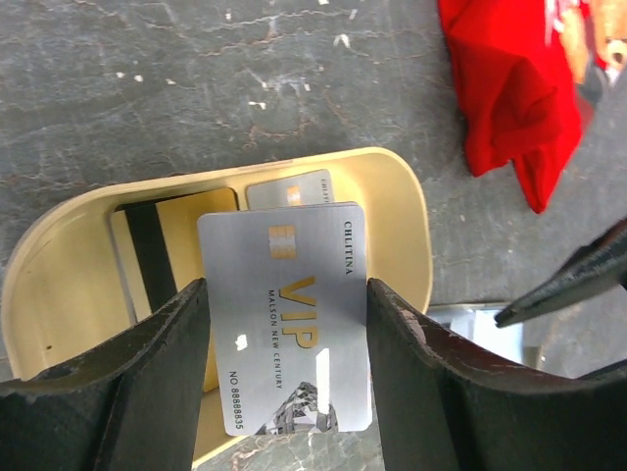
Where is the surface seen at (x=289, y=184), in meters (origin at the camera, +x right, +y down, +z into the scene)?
(-0.012, -0.025, 0.215)

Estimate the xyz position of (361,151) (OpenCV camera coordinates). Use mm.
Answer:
(22, -39, 197)

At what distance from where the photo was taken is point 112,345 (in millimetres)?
88

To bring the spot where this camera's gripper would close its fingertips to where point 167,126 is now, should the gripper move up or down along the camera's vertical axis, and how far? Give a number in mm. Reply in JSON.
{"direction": "up", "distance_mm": 66}

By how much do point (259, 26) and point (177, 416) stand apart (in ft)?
0.60

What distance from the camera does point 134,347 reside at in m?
0.09

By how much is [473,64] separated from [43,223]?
0.907 feet

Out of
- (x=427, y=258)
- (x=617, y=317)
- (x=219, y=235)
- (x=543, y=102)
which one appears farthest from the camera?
(x=617, y=317)

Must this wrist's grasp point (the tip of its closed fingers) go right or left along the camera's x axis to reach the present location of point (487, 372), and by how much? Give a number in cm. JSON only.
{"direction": "right", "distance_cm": 3.9}

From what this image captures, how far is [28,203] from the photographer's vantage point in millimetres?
149

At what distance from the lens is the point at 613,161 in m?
0.53

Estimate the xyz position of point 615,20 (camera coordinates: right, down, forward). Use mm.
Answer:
(333, -238, 481)

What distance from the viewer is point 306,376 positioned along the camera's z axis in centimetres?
15.1

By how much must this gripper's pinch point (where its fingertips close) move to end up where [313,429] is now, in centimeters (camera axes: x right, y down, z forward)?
(0.9, 5.3, 0.8)

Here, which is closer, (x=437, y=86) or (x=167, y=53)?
(x=167, y=53)

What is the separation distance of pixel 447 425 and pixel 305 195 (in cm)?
16.3

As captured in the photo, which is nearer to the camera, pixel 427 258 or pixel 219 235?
pixel 219 235

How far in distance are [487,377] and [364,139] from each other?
203mm

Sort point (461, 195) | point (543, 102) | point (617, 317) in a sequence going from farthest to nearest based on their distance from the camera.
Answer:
point (617, 317) → point (461, 195) → point (543, 102)

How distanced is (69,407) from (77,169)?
134 mm

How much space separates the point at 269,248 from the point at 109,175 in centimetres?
7.9

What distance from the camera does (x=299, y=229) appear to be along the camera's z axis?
5.36 inches

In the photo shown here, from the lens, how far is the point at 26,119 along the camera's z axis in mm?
148

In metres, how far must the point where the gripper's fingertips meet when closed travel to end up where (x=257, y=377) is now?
0.03

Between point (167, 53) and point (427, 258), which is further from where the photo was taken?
point (427, 258)

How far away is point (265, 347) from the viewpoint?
14.7cm

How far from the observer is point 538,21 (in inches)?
14.40
